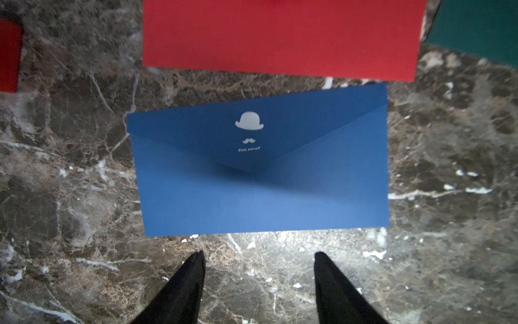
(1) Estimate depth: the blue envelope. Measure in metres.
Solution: Roughly 0.160 meters.
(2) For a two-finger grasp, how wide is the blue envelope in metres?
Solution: Roughly 0.109 meters.
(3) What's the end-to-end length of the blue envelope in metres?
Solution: Roughly 0.220 meters.
